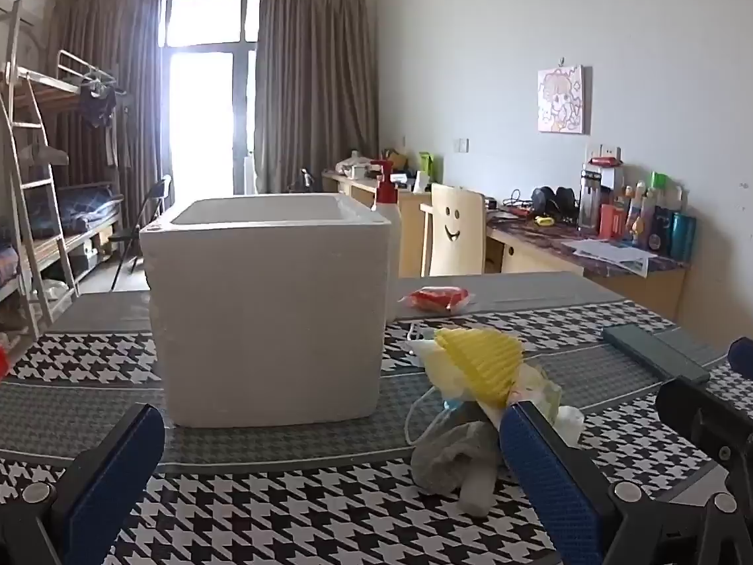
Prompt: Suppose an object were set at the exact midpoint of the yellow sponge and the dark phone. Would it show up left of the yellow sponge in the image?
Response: no

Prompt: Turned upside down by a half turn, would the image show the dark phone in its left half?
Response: yes

